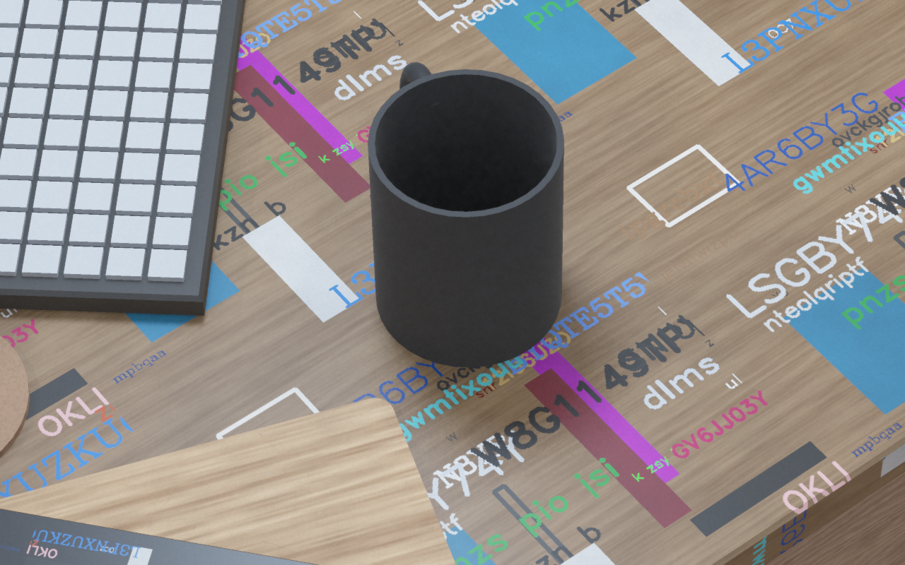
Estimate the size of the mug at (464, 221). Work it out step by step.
Real size: about 13.3 cm
Edge pixels: (462, 366), (467, 69)
Size in the image = sqrt((467 - 462)^2 + (366 - 69)^2) = 297 px
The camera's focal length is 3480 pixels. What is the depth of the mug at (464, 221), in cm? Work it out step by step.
Depth = focal length * real size / size in the image = 3480 * 13.3 / 297 = 155.8 cm
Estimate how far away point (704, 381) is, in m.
1.54
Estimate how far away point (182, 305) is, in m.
1.56
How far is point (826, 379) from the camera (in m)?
1.54
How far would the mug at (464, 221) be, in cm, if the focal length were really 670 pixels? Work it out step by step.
Depth = focal length * real size / size in the image = 670 * 13.3 / 297 = 30.0 cm
